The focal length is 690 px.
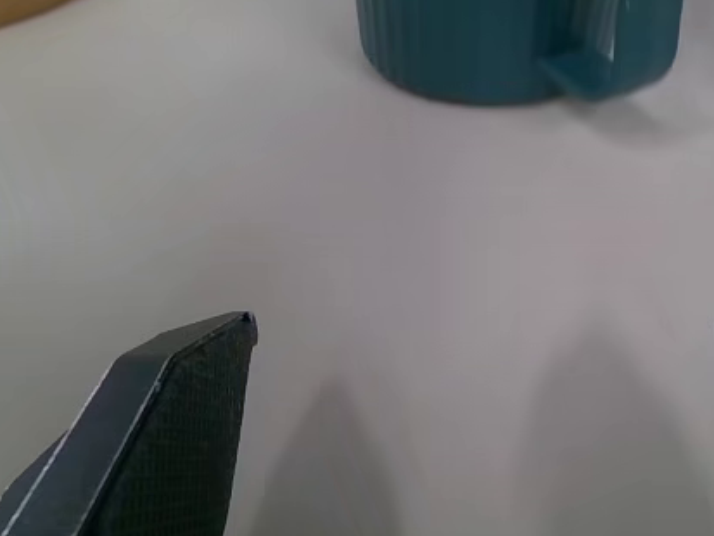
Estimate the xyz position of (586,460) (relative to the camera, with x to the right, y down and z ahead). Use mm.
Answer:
(39, 33, 112)

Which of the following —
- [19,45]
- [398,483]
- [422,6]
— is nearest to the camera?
[398,483]

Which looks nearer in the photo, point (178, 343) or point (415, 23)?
point (178, 343)

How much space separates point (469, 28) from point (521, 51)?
15 mm

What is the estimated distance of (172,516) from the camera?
7.0 cm

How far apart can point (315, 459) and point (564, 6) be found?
12.7 cm

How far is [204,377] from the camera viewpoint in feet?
0.27

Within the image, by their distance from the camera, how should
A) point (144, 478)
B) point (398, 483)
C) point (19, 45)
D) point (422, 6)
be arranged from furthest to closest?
point (19, 45) > point (422, 6) > point (398, 483) > point (144, 478)

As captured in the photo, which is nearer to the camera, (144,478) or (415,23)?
(144,478)

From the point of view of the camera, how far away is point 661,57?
17.0 centimetres

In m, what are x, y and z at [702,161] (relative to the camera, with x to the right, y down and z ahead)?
(0.090, -0.028, 0.172)

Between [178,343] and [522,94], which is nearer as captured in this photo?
[178,343]

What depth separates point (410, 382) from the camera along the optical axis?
0.13 metres

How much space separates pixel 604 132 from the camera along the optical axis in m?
0.18

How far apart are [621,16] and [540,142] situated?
0.04 m

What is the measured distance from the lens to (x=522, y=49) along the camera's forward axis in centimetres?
17.8

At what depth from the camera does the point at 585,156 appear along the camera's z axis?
0.18m

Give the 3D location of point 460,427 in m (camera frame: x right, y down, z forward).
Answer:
(0.019, 0.029, 0.120)

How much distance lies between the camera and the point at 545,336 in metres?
0.13

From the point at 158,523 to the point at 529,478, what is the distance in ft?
0.22

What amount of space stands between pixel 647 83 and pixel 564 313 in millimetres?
76

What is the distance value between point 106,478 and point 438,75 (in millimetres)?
154

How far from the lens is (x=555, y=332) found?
0.13 metres
